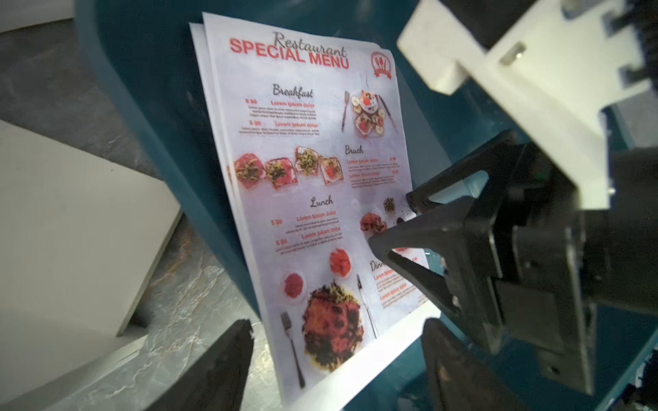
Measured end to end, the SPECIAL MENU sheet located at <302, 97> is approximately 8.2 inches.
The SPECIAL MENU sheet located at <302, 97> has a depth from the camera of 6.3 inches.
